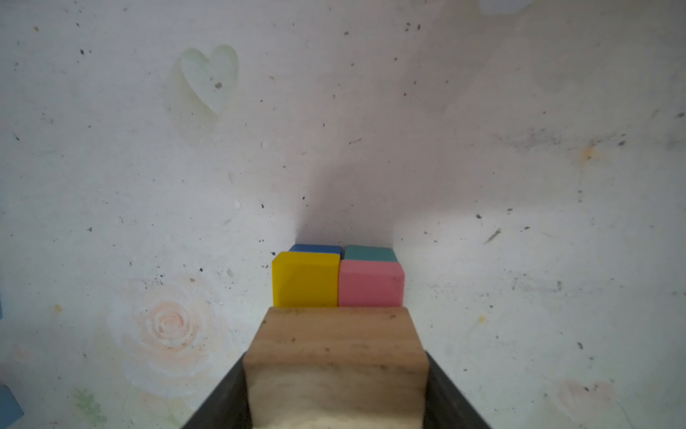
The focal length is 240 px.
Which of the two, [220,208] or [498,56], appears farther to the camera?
[220,208]

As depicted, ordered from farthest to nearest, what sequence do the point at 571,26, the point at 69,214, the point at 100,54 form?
the point at 69,214 → the point at 100,54 → the point at 571,26

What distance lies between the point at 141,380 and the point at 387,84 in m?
0.26

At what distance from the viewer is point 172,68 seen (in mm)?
136

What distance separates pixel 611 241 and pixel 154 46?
0.901 ft

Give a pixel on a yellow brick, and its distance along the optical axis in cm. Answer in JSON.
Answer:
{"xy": [304, 278], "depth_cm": 10.7}

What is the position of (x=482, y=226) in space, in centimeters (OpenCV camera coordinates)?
(8.5, 0.0, 13.9)

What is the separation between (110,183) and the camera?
15.3cm

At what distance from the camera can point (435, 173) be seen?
0.14m

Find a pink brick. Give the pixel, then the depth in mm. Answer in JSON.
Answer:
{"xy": [370, 282], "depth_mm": 104}

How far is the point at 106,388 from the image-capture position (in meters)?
0.19

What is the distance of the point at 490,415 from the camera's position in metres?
0.17

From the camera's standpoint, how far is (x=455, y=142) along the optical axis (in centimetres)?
13.1

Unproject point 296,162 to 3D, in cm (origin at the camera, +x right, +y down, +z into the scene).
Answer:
(-2.4, -3.5, 14.1)

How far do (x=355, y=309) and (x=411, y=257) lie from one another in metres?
0.06

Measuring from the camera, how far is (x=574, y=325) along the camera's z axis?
0.483 feet

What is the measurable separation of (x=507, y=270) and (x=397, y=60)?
0.418ft

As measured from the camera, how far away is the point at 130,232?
15.9 cm

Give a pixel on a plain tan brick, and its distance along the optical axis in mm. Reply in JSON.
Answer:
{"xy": [336, 353], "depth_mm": 80}

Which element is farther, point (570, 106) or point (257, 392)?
point (570, 106)
